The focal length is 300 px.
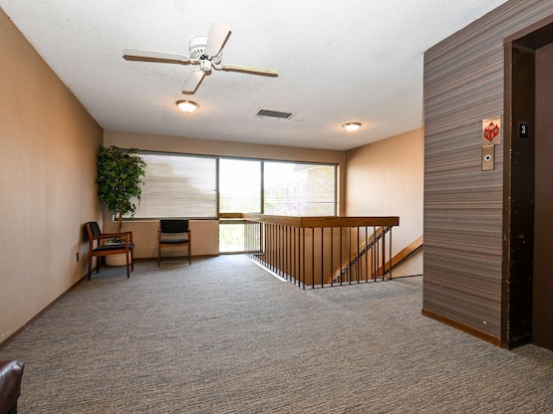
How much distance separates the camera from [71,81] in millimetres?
3522

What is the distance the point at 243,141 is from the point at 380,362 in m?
5.37

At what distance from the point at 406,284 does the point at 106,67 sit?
435cm

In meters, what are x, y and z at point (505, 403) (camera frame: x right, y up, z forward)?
(1.21, -1.04, 1.54)

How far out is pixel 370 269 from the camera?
6433 millimetres

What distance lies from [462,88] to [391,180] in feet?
12.1

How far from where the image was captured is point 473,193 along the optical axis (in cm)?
232

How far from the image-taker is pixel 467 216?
2.37m

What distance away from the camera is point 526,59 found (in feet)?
6.96

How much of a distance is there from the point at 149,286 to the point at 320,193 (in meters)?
4.61

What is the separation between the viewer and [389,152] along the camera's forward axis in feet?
19.9

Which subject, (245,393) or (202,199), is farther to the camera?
(202,199)

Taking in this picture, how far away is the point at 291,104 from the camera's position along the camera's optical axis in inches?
167

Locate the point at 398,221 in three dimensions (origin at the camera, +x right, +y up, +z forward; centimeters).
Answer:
(169, -20, 412)

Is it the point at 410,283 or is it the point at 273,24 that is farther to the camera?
the point at 410,283

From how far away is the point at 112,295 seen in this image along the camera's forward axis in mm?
3645

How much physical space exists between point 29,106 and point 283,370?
10.1 ft

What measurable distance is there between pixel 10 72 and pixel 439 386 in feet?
12.2

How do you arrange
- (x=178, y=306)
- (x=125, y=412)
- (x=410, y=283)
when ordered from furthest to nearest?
(x=410, y=283) → (x=178, y=306) → (x=125, y=412)

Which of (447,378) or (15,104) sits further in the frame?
(15,104)

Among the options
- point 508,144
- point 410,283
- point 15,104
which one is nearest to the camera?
point 508,144

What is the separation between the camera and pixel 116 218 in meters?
5.82

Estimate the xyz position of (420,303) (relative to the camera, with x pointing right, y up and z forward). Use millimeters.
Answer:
(1549, -1028, 3163)
